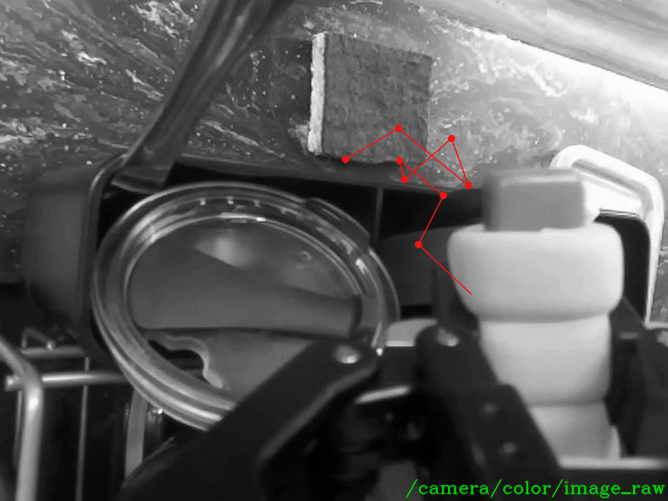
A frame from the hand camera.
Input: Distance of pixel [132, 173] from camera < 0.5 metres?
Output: yes
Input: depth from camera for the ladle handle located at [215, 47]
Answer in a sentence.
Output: The ladle handle located at [215, 47] appears at a camera distance of 0.137 metres.
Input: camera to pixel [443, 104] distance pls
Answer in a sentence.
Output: Pixel [443, 104] sits 0.460 metres from the camera.
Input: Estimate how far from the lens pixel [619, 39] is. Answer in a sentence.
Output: The distance between the camera and pixel [619, 39] comes out to 2.148 metres.
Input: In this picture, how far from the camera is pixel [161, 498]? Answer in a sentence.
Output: The depth of pixel [161, 498] is 0.089 metres.
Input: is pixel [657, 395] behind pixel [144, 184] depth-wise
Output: no
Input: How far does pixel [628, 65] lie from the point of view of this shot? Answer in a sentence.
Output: Relative to the camera, pixel [628, 65] sits at a depth of 2.190 metres.
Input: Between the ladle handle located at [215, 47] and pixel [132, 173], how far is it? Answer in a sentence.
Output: From pixel [132, 173] to the ladle handle located at [215, 47] it is 0.067 metres.
